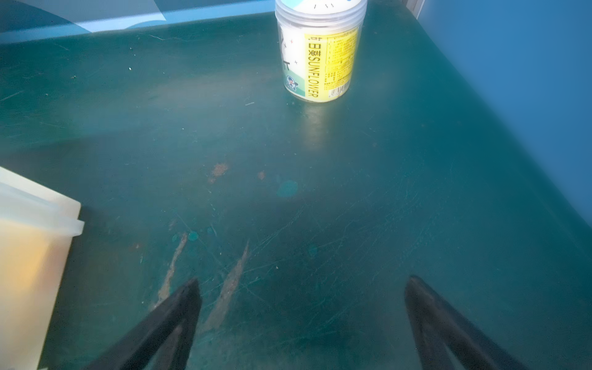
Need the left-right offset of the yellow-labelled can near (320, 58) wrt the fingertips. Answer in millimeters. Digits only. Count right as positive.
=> 25
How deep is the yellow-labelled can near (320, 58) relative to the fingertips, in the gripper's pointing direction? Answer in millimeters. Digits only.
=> 162
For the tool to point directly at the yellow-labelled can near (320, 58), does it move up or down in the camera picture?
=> up
